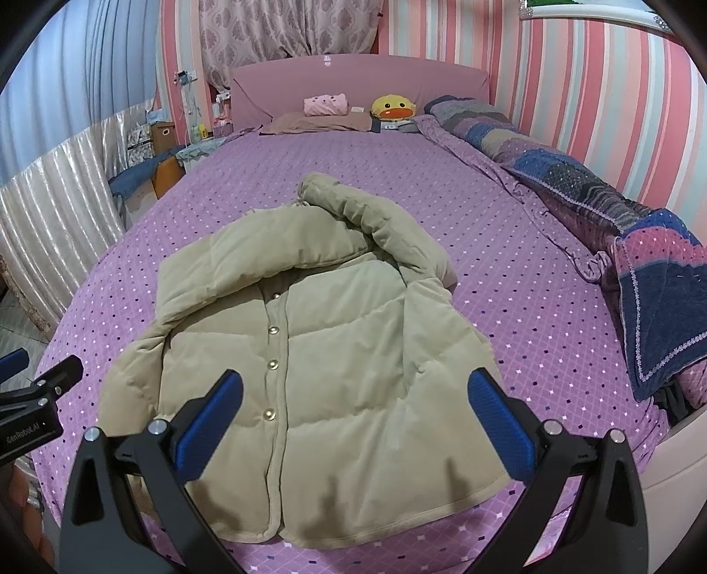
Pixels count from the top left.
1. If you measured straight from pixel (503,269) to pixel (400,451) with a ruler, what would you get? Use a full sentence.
The real-world distance between pixel (503,269) and pixel (400,451) is approximately 45.0 centimetres.
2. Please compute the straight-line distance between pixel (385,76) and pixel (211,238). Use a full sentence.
Between pixel (385,76) and pixel (211,238), the distance is 181.0 centimetres.
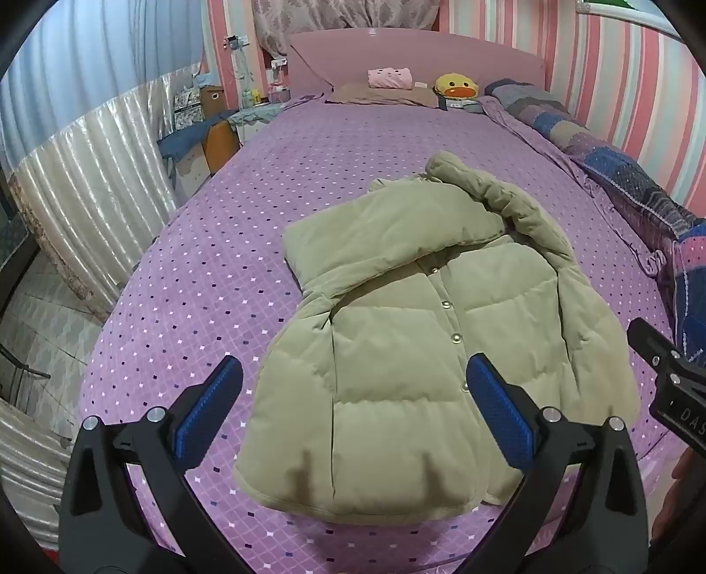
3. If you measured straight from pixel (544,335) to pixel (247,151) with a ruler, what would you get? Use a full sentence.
The real-world distance between pixel (544,335) and pixel (247,151) is approximately 110.7 centimetres.
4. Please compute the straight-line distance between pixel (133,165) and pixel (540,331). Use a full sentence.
Between pixel (133,165) and pixel (540,331), the distance is 170.3 centimetres.
